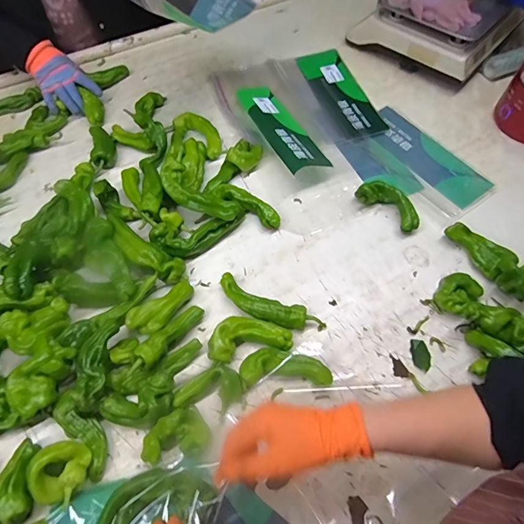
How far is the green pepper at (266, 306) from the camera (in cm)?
60.1
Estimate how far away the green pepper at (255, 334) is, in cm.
57.5
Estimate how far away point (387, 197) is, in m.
0.677
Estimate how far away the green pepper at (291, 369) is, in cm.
54.9
